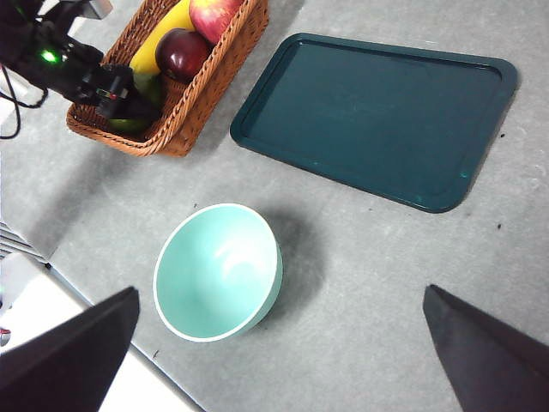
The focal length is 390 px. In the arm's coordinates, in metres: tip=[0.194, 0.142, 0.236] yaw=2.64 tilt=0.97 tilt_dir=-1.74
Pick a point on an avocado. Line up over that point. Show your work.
Avocado: pixel (129, 126)
Going straight down, the gripper lands at: (399, 375)
Error right in the image ≈ -0.281 m
Error up in the image ≈ 0.290 m
Image right, in the arm's axes = (cos(yaw), sin(yaw)) = (cos(2.64), sin(2.64)) = (-0.877, 0.481)
Image up, in the arm's axes = (-sin(yaw), cos(yaw)) = (-0.481, -0.877)
Move = error right * image right + error up * image up = -0.281 * (-0.877, 0.481) + 0.290 * (-0.481, -0.877) = (0.107, -0.389) m
Goal = tip + move = (0.194, 0.142) + (0.107, -0.389) = (0.301, -0.247) m
Length of the move = sqrt(0.107^2 + (-0.389)^2) = 0.403 m
Lined up before moving (within 0.02 m)? 0.403 >= 0.02, so no
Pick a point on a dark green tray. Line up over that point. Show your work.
Dark green tray: pixel (378, 121)
Going straight down, the gripper lands at: (399, 375)
Error right in the image ≈ 0.014 m, ignoring height (the point only appears left of the landing spot because of the viewpoint)
Error up in the image ≈ 0.231 m
Image right, in the arm's axes = (cos(yaw), sin(yaw)) = (cos(2.64), sin(2.64)) = (-0.877, 0.481)
Image up, in the arm's axes = (-sin(yaw), cos(yaw)) = (-0.481, -0.877)
Move = error right * image right + error up * image up = 0.014 * (-0.877, 0.481) + 0.231 * (-0.481, -0.877) = (-0.123, -0.196) m
Goal = tip + move = (0.194, 0.142) + (-0.123, -0.196) = (0.071, -0.054) m
Length of the move = sqrt((-0.123)^2 + (-0.196)^2) = 0.231 m
Lined up before moving (within 0.02 m)? 0.231 >= 0.02, so no
